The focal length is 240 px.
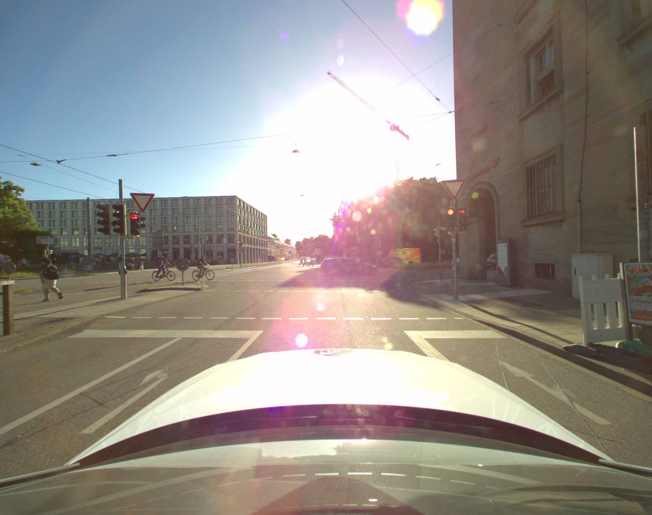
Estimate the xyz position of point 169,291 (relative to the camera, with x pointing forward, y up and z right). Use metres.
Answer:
(11.01, -1.58, -7.26)

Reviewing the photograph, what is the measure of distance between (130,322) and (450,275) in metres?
18.2

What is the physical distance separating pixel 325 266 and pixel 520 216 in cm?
1367

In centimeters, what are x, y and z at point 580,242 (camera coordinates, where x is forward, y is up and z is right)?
(734, 41, 751)

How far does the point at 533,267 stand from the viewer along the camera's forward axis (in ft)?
30.0

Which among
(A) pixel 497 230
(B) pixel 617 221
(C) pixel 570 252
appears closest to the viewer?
(B) pixel 617 221

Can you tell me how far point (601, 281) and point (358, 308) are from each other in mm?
5131

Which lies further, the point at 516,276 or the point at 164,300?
the point at 516,276

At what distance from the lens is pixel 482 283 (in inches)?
448

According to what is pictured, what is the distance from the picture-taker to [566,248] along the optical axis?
7.77 metres

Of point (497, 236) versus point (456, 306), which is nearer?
point (456, 306)

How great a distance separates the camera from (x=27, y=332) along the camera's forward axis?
491 centimetres

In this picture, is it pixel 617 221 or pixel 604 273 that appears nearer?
pixel 604 273

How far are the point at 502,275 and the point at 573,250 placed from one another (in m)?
2.91

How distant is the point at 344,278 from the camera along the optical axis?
17.8m

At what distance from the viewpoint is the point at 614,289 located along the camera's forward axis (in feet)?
12.1

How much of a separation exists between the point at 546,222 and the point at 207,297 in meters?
12.7

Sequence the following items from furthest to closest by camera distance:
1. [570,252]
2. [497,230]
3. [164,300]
1. [497,230]
2. [164,300]
3. [570,252]

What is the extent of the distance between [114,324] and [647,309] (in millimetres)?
9936

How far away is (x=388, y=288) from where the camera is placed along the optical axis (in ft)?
39.5

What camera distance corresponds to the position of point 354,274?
20.2 meters

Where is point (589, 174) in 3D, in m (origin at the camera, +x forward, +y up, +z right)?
(7.06, 2.34, 7.48)

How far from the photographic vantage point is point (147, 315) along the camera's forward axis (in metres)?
6.71
